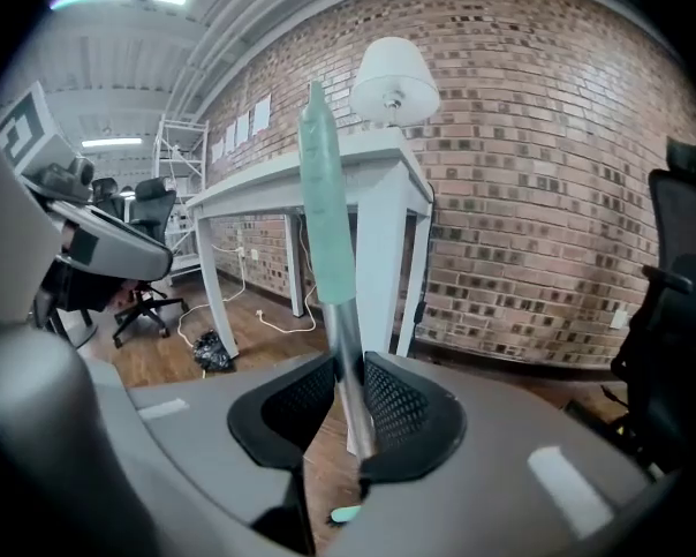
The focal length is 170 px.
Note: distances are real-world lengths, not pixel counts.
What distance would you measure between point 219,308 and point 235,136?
156.7 centimetres

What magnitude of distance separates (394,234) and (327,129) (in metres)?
0.133

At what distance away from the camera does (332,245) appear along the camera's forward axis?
0.305 ft

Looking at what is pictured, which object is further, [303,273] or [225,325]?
[303,273]

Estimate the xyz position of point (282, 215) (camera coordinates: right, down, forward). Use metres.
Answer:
(-0.437, -0.421, 1.073)

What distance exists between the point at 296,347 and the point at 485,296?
954 mm

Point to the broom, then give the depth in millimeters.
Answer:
[325,207], 85 millimeters

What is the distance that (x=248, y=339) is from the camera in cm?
92.3

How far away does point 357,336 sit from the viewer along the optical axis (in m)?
0.106

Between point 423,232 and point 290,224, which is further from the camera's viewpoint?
point 290,224

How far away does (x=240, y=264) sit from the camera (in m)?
1.552

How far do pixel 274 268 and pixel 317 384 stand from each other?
1303 mm

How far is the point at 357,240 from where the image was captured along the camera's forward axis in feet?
0.692

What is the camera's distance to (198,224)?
21.09 inches

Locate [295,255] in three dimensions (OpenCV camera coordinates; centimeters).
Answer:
(-32.7, -14.2, 104.5)

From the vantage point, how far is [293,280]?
108.9cm

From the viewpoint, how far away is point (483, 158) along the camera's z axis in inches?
18.57

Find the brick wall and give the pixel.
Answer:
(531,151)

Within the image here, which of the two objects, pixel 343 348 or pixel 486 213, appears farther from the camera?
pixel 486 213
